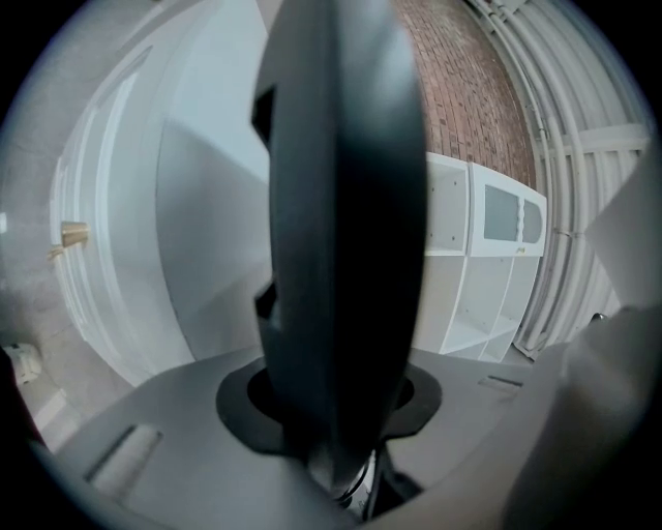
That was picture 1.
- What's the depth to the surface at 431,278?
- It's about 600 millimetres away.
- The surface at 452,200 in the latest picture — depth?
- Depth: 434 millimetres.
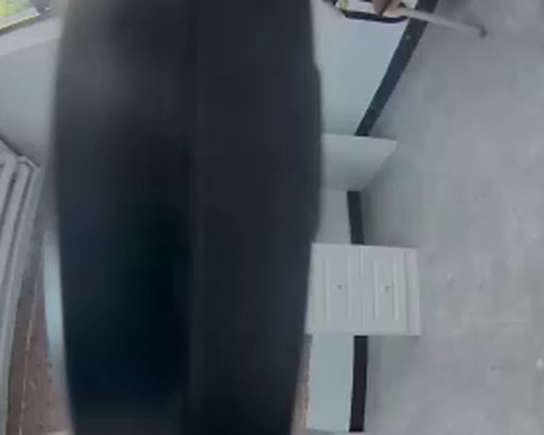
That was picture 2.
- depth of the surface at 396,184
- Maybe 1626 millimetres.
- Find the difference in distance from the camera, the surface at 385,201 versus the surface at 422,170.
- 362 millimetres, approximately.
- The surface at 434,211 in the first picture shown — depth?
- I'd estimate 537 millimetres.
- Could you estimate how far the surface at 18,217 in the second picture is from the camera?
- Looks like 1721 millimetres.
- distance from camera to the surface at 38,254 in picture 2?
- Roughly 1803 millimetres.
